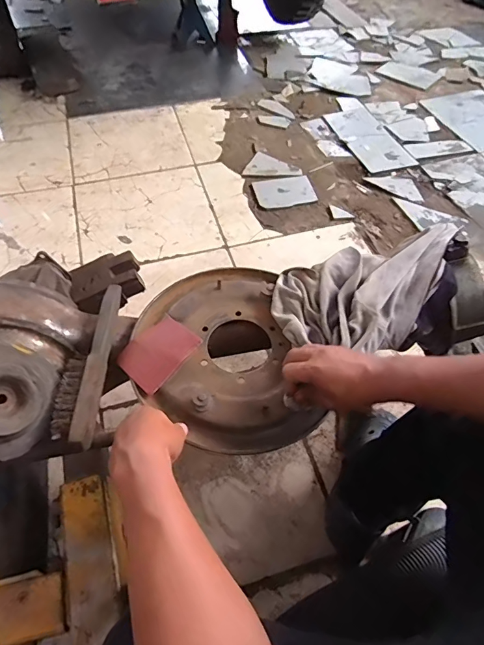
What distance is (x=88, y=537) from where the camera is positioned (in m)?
0.624

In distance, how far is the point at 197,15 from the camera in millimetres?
1799

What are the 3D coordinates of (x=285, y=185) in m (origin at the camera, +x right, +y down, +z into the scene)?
(0.141, -0.437, 1.322)

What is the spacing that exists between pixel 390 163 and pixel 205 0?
167.0 cm

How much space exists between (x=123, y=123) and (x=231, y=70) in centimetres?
62.5

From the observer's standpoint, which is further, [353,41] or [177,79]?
[353,41]

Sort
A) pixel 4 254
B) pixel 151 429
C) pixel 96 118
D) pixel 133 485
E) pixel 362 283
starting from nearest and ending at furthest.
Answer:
pixel 133 485
pixel 151 429
pixel 362 283
pixel 4 254
pixel 96 118

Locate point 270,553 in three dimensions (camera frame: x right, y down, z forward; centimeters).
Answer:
(5.1, 41.5, 75.5)

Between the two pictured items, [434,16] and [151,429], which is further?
[434,16]

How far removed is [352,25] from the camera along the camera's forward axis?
6.768 feet

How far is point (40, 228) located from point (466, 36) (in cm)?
221.0

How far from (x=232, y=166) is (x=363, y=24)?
4.522ft

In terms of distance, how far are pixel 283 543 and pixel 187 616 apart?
0.533 metres

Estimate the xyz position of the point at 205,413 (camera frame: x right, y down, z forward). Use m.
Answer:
(-0.046, 0.113, 0.520)

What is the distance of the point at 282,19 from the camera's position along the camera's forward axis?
186.5cm

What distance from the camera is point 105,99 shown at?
160.8cm

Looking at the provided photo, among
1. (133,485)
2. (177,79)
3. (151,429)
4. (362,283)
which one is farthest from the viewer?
(177,79)

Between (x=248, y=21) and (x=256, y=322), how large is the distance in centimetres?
189.4

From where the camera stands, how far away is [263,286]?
2.087 ft

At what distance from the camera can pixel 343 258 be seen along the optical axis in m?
0.658

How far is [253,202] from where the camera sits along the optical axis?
1.280m

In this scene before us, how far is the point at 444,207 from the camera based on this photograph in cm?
128.6

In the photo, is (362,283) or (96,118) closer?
(362,283)
